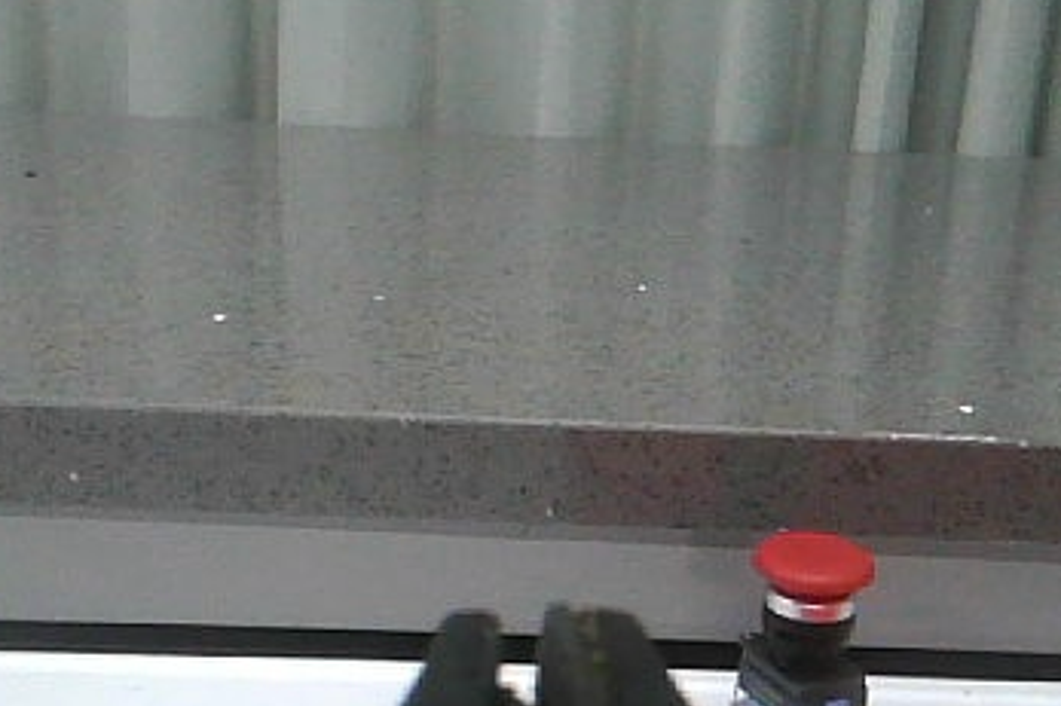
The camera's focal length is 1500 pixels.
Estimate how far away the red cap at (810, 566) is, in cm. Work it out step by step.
Actual span ≈ 3.6 cm
Opposite edges: (756, 566), (872, 566)
Span in the image = 872 − 756 = 116 px
Distance = focal length × actual span / span in the image = 1500 × 3.6 / 116 = 46.6 cm
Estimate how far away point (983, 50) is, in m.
1.130
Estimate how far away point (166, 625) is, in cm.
56.1
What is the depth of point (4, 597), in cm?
55.2
